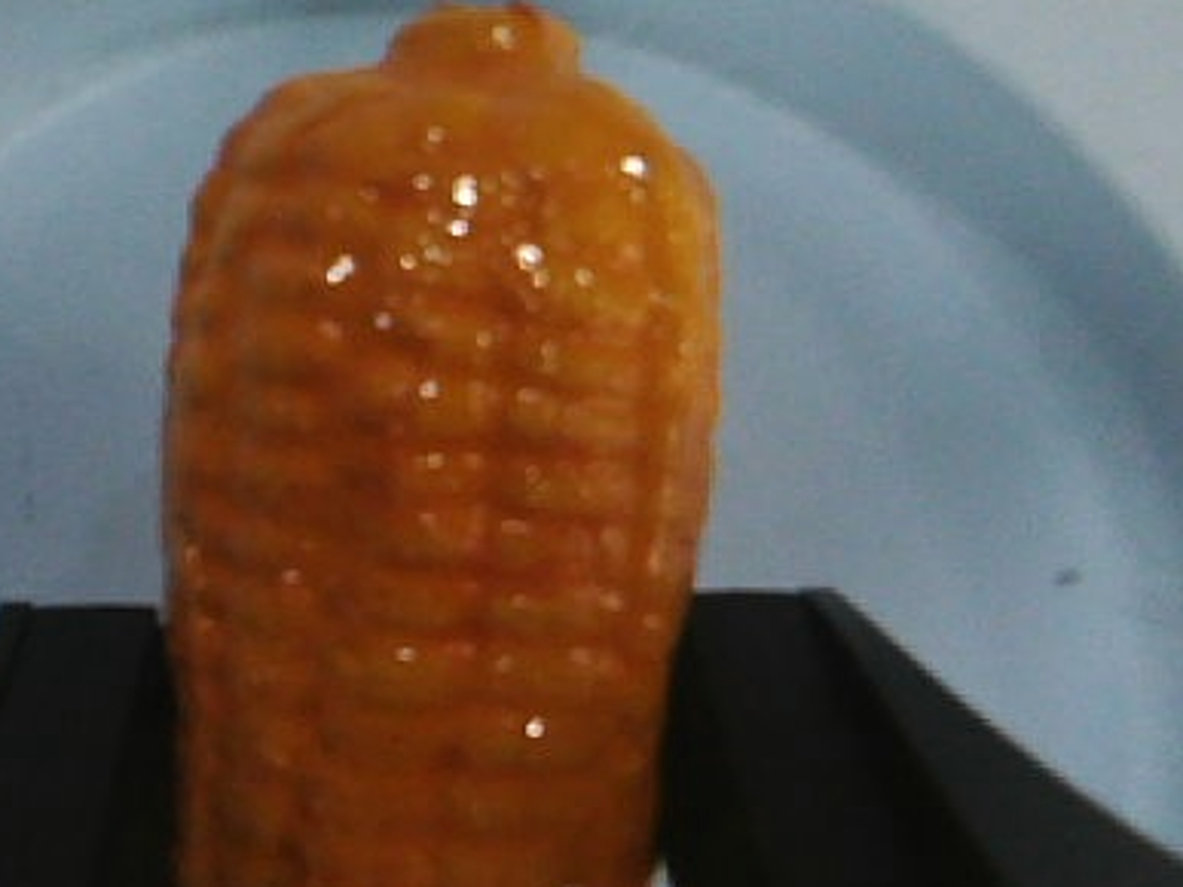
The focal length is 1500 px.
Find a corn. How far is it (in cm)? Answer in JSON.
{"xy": [441, 374], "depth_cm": 10.0}
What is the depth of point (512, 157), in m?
0.104
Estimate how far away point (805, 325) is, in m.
0.168
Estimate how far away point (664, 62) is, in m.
0.171
